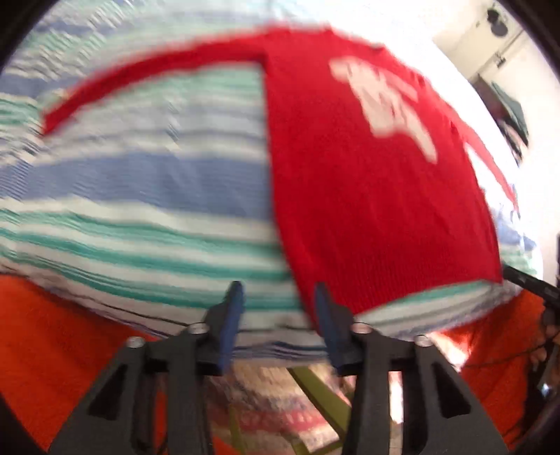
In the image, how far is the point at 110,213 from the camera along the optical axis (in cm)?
14.0

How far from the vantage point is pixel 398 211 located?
172 millimetres

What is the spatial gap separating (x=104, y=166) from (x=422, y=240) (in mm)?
313

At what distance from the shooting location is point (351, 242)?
0.485 ft

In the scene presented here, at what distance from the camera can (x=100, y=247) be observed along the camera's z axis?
0.129 meters

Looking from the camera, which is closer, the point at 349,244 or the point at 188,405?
the point at 188,405

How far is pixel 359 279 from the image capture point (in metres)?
0.140

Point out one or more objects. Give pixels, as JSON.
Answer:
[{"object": "white motif", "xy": [385, 105]}, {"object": "striped cloth", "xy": [140, 175]}, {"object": "orange carpet", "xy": [53, 350]}, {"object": "red knit sweater", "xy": [368, 193]}]

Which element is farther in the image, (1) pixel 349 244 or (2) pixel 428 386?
(1) pixel 349 244

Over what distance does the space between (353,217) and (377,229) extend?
2.1 centimetres

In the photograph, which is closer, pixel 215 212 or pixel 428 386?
pixel 428 386

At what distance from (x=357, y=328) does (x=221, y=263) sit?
0.344 ft

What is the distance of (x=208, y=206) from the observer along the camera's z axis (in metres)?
0.159

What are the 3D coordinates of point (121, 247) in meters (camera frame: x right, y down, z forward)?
(-0.124, 0.012, 0.134)

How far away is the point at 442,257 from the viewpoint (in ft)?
0.526

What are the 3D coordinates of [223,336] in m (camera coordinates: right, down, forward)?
(-0.021, 0.038, 0.071)

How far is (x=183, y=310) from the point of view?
13.7 cm

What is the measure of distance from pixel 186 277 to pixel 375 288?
0.443 feet
